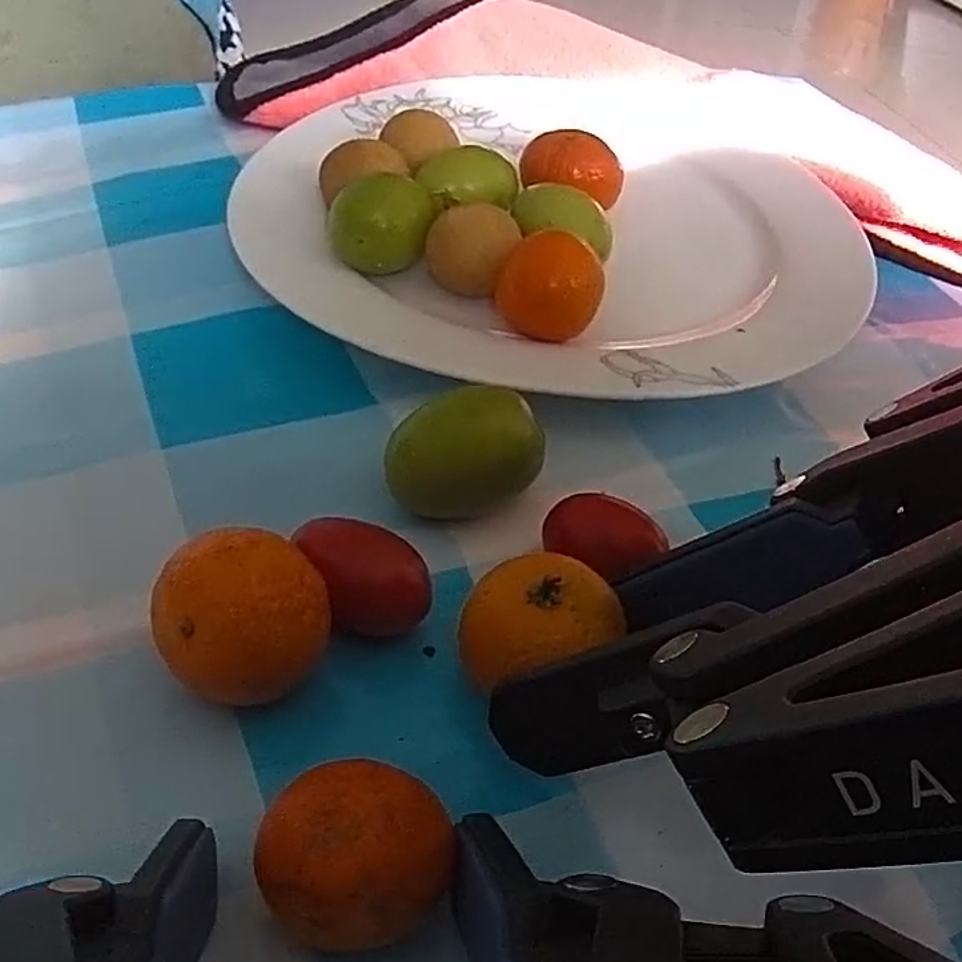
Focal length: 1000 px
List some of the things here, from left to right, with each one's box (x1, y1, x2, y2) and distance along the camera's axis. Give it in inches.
white plate: [228, 77, 876, 399], 11.0 in
green jujube fruit: [327, 174, 440, 277], 10.3 in
green jujube fruit: [385, 385, 546, 522], 8.2 in
green jujube fruit: [414, 145, 520, 209], 10.9 in
green jujube fruit: [510, 184, 613, 262], 10.4 in

